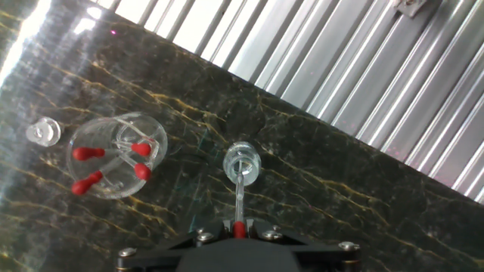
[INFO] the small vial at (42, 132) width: 0.040 meters.
